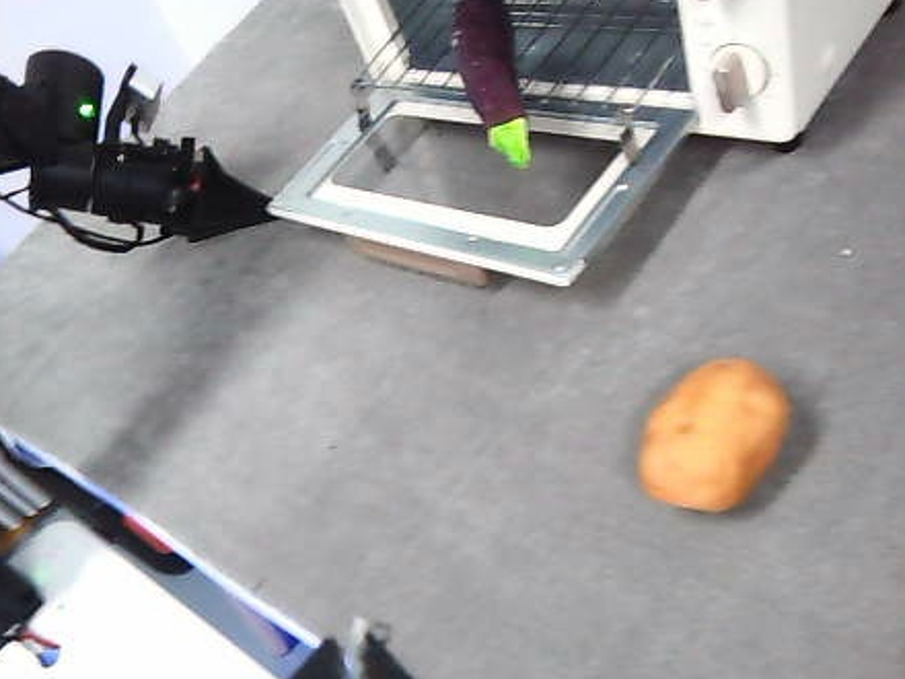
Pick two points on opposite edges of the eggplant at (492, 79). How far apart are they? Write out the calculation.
True span ≈ 3.7 cm
Edges: (463, 84), (518, 75)
Span in pixels = √((518 − 463)² + (84 − 75)²) = 56 px
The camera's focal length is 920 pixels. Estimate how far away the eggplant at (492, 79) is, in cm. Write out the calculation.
Depth = focal length × true span / span in pixels = 920 × 3.7 / 56 = 60.8 cm
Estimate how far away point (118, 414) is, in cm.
74.7
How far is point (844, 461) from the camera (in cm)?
48.5
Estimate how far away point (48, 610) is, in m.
0.647
